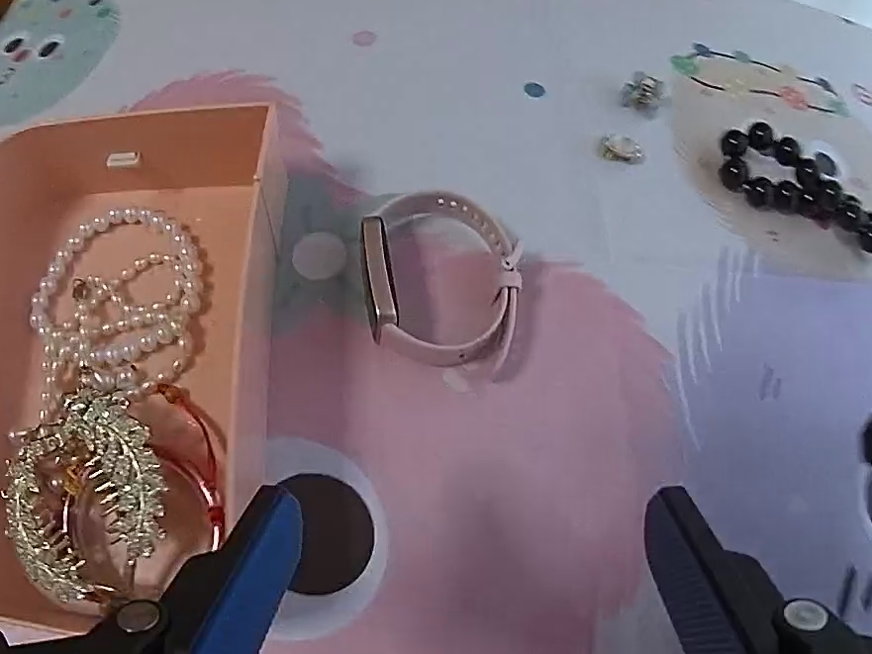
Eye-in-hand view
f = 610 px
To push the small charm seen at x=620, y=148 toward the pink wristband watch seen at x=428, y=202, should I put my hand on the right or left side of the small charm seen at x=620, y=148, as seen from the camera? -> right
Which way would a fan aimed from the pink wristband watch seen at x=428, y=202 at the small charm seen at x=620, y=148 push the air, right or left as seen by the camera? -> right
